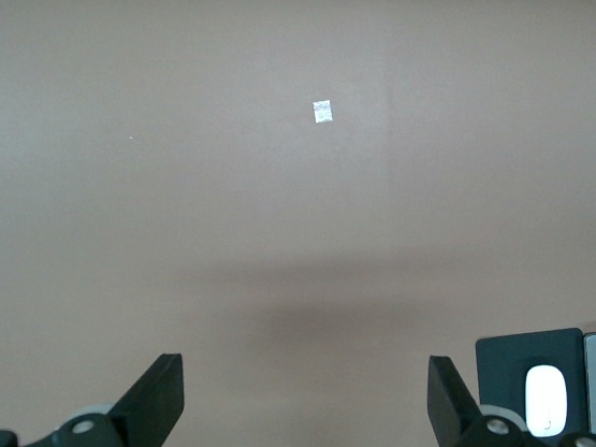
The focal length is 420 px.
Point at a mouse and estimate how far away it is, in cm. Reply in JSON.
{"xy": [544, 415], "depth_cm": 61.6}
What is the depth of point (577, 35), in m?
0.581
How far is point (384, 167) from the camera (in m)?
0.600
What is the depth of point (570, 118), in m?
0.592
